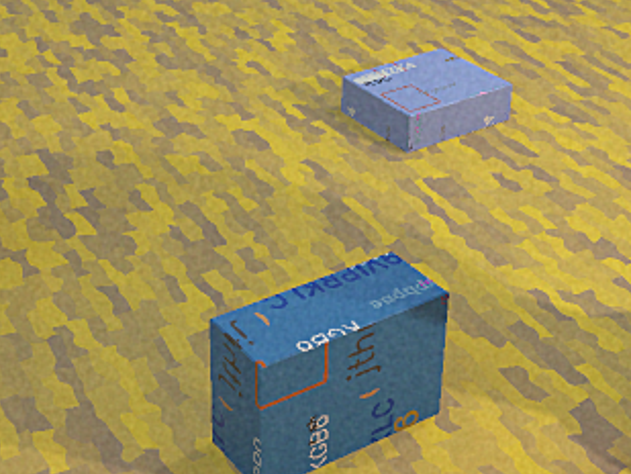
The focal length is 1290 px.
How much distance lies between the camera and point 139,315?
2.278ft

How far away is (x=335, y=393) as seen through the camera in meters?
0.580

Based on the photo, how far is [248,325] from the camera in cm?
56.8

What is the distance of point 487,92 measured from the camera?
87.6 cm

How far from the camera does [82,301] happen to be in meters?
0.704

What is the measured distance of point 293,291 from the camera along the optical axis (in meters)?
0.592

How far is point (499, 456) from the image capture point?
0.608 meters

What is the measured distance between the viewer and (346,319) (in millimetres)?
574

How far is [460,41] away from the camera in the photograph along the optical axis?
3.339 ft
